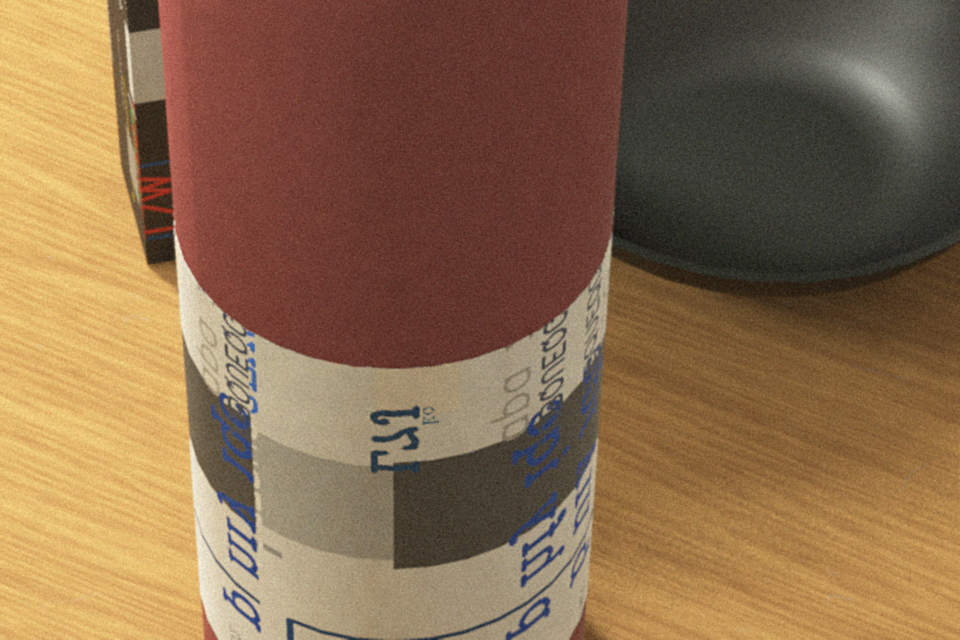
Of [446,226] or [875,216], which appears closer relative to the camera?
[446,226]

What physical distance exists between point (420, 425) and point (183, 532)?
0.566ft

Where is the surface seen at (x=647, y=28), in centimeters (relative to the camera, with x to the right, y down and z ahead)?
(4.7, -8.1, 89.8)

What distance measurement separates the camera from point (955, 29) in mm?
882

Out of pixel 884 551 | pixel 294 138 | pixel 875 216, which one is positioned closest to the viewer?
pixel 294 138

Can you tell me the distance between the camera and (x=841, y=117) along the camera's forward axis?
2.912 feet

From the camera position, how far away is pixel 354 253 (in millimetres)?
595

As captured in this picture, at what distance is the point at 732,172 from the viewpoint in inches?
34.33

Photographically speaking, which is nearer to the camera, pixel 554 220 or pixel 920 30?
pixel 554 220

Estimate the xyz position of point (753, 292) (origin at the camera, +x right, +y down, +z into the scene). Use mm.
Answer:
(68, -7, 808)

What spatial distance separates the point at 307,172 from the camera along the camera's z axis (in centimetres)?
58.3

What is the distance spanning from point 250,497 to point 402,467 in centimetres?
4.0

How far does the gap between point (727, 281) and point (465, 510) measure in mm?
169

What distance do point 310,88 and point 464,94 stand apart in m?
0.027

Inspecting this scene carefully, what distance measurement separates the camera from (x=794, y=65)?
90.1cm

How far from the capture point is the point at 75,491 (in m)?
0.797

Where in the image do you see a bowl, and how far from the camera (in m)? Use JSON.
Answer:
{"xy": [787, 142], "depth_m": 0.880}

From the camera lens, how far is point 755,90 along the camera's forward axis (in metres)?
0.894
